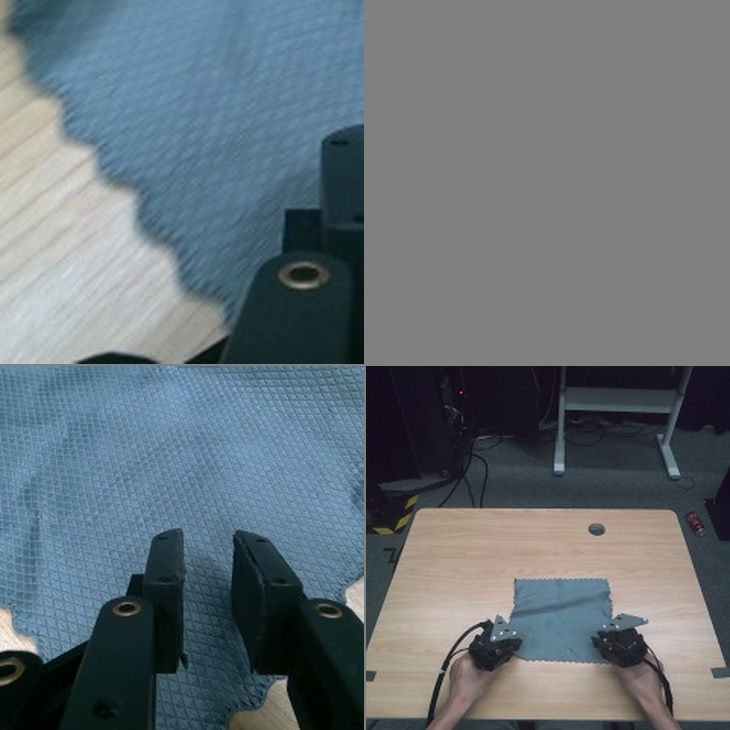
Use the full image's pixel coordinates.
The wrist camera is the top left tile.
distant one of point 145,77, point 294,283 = Point 145,77
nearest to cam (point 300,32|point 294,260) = Point 294,260
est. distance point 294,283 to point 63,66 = 8.4 centimetres
